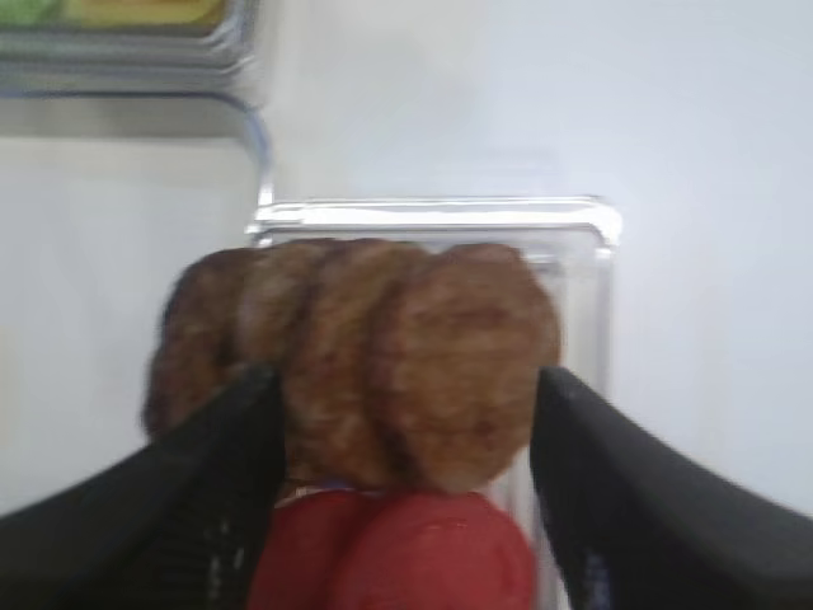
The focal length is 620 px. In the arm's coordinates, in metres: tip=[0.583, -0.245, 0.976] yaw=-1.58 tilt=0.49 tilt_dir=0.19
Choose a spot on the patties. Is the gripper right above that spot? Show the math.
Patties: pixel (374, 362)
Where the gripper would land: (434, 385)
Gap right in the picture ~ -0.019 m
Gap up in the picture ~ 0.008 m
Picture right, in the arm's axes = (cos(yaw), sin(yaw)) = (cos(-1.58), sin(-1.58)) = (-0.009, -1.000)
Picture up, in the arm's axes = (-sin(yaw), cos(yaw)) = (1.000, -0.009)
Move = gap right * picture right + gap up * picture up = -0.019 * (-0.009, -1.000) + 0.008 * (1.000, -0.009) = (0.008, 0.019) m
Target = tip + move = (0.583, -0.245) + (0.008, 0.019) = (0.591, -0.226) m
Length of the move = sqrt(0.008**2 + 0.019**2) = 0.021 m
Lined up (within 0.02 m)? 0.021 >= 0.02, so no
